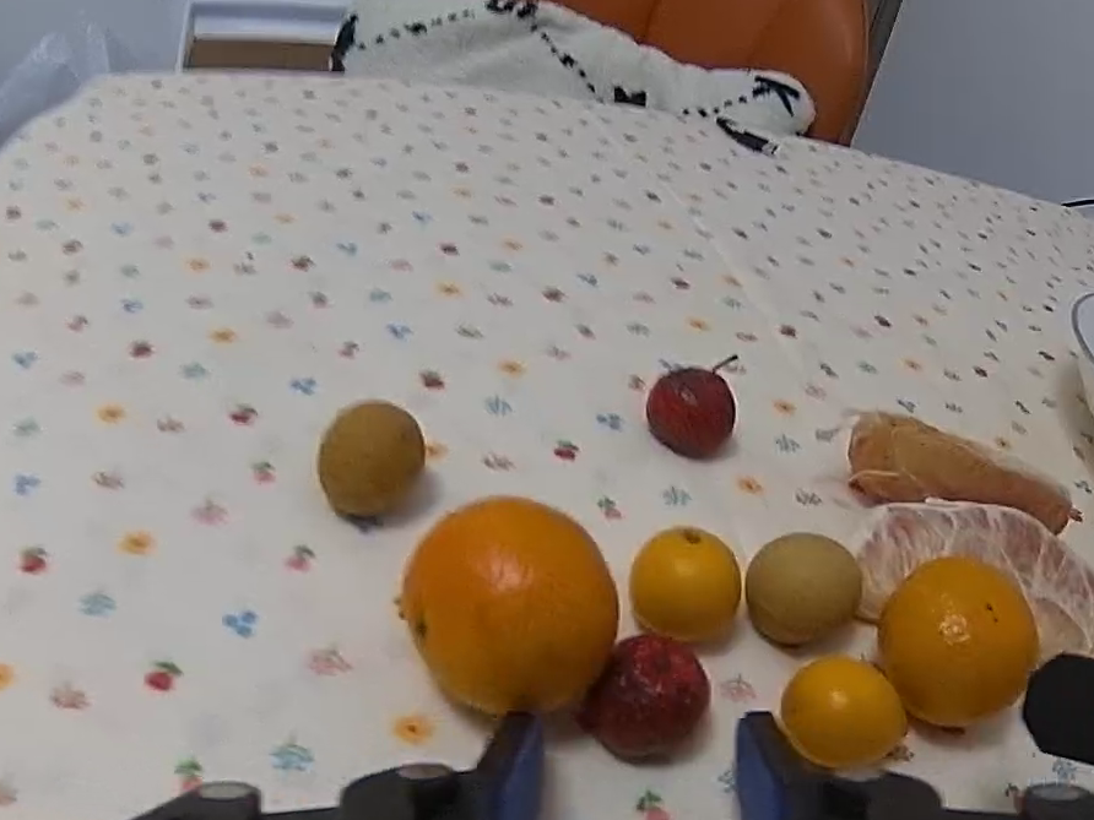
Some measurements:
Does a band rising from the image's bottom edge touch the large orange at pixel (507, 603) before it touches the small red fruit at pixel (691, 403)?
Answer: Yes
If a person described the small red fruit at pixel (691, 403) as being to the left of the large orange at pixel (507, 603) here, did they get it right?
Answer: No
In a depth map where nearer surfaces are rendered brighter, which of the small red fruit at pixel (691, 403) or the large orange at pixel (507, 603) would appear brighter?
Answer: The large orange
